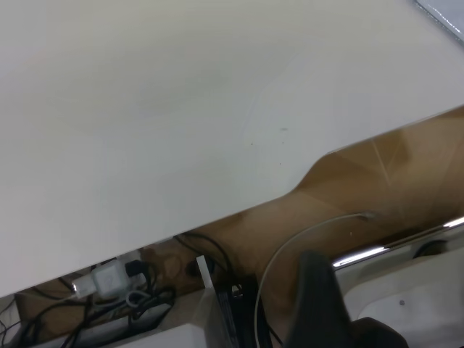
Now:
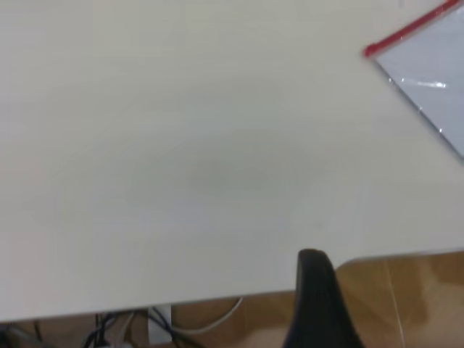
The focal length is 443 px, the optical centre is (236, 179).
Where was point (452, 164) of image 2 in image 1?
[415, 22]
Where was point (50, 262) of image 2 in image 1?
[14, 236]
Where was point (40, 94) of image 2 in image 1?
out of view
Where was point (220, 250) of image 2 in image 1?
[187, 180]
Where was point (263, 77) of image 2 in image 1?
out of view
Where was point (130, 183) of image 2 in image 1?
[70, 131]
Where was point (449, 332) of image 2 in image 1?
[432, 165]
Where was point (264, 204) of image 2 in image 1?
[221, 119]
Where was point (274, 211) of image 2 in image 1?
[234, 124]
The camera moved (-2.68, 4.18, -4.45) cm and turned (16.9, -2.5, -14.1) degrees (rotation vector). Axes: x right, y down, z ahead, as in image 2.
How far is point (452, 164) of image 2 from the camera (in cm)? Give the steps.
In image 1: (415, 22)
Lens distortion: small
Without the rotation = (415, 22) rotated by (-16.9, 2.5, 14.1) degrees = (446, 204)
Parallax in y = 204 − 164 = 40 px
Pixels from centre = 204 − 179 = 25 px
Depth = (focal length × move down − pixels from centre × move ahead) ÷ parallax = (443 × 4.18 − 25 × (-4.45)) ÷ 40 = (1851.74 − (-111.25)) ÷ 40 = 1962.99 ÷ 40 = 49.1 cm
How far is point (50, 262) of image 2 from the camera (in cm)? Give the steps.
In image 1: (14, 236)
Lens distortion: small
Without the rotation = (14, 236) rotated by (-16.9, 2.5, 14.1) degrees = (0, 315)
Parallax in y = 315 − 262 = 53 px
Pixels from centre = 315 − 179 = 136 px
Depth = (focal length × move down − pixels from centre × move ahead) ÷ parallax = (443 × 4.18 − 136 × (-4.45)) ÷ 53 = (1851.74 − (-605.2)) ÷ 53 = 2456.94 ÷ 53 = 46.4 cm
